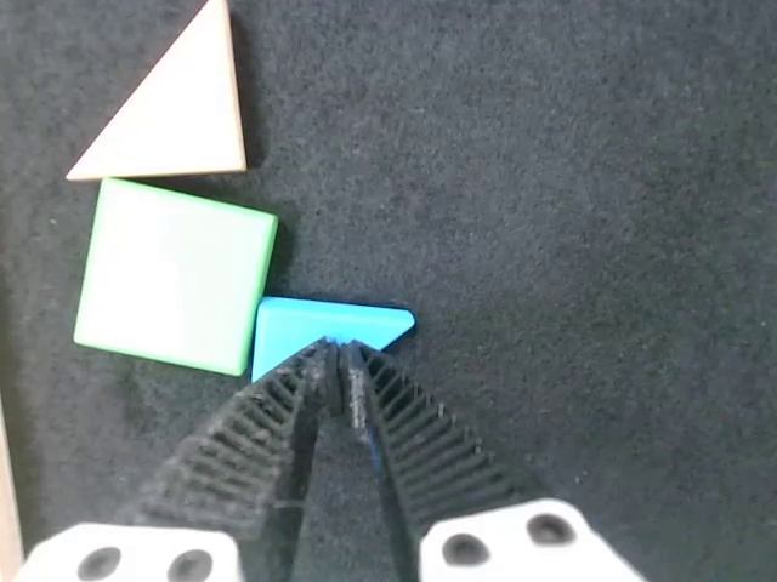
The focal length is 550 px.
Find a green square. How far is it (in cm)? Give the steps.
Pixel: (179, 261)
Edges: (88, 260), (261, 294)
Span in pixels = √((261 − 88)² + (294 − 260)²) = 176 px
Actual span ≈ 3.6 cm
Depth = focal length × actual span / span in pixels = 550 × 3.6 / 176 = 11.2 cm
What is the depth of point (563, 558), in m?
0.071
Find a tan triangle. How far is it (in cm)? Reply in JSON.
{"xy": [176, 126], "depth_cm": 11.5}
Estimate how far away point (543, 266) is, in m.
0.128
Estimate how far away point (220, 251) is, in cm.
11.4
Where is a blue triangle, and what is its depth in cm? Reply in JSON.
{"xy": [289, 324], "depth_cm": 11.7}
